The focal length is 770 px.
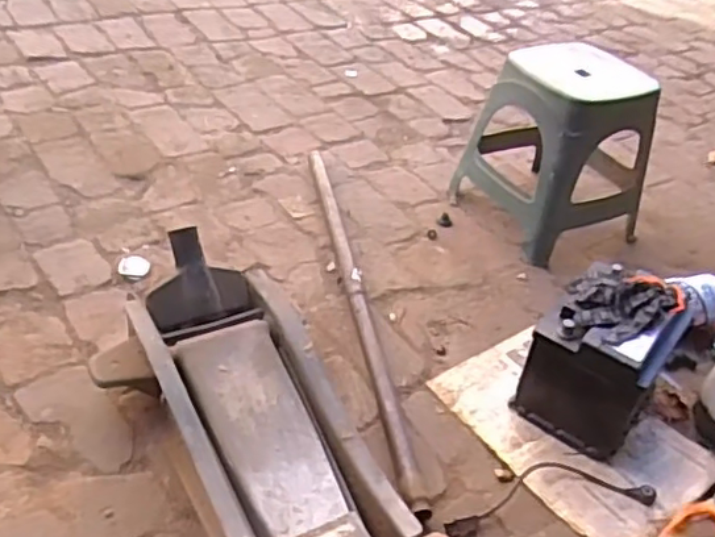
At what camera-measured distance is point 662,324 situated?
3.472ft

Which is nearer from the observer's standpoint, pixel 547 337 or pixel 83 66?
pixel 547 337

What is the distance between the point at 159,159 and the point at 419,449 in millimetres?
842

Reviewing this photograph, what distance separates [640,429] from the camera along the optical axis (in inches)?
45.47

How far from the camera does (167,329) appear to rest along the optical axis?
3.449 ft

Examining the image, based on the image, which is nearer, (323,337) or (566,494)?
(566,494)

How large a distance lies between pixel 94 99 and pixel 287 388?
3.398ft

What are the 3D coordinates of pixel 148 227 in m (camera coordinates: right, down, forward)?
(-0.384, -0.076, 1.414)

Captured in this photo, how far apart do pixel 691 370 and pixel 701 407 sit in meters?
0.105

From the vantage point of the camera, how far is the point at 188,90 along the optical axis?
183.0cm

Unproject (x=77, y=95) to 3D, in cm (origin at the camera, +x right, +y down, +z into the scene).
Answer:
(-63.5, -39.2, 174.5)

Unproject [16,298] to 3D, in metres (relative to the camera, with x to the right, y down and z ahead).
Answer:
(-0.550, 0.048, 1.241)

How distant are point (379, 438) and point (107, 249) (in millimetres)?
599

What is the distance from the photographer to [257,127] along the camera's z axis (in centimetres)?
172.8

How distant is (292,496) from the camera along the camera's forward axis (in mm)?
927

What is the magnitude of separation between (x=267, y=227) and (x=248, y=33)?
862mm

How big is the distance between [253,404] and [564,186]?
70.3cm

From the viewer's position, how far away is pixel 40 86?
1758 mm

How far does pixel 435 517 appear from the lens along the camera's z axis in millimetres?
1005

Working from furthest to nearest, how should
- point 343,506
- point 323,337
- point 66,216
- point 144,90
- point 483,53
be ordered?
point 483,53 > point 144,90 > point 66,216 > point 323,337 > point 343,506

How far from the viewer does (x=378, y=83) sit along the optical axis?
1939mm

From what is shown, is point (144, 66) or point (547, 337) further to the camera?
point (144, 66)

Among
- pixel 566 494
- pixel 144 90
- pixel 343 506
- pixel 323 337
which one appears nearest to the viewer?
pixel 343 506
